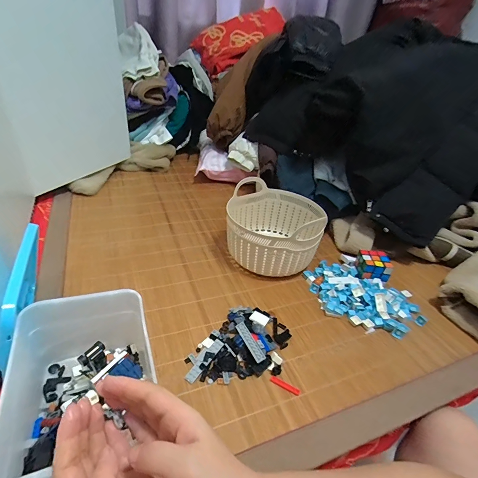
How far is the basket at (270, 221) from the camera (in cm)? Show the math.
Edges: (226, 205), (319, 245)
Real size ≈ 23.8 cm
Size in pixels = √((319 - 226)² + (245 - 205)²) = 101 px
Focal length ≈ 300 px
Depth = focal length × real size / size in pixels = 300 × 23.8 / 101 = 70.7 cm
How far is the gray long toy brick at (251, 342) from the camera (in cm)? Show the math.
Edges: (240, 322), (263, 361)
Real size ≈ 7.7 cm
Size in pixels = √((263 - 240)² + (361 - 322)²) = 45 px
Depth = focal length × real size / size in pixels = 300 × 7.7 / 45 = 51.3 cm
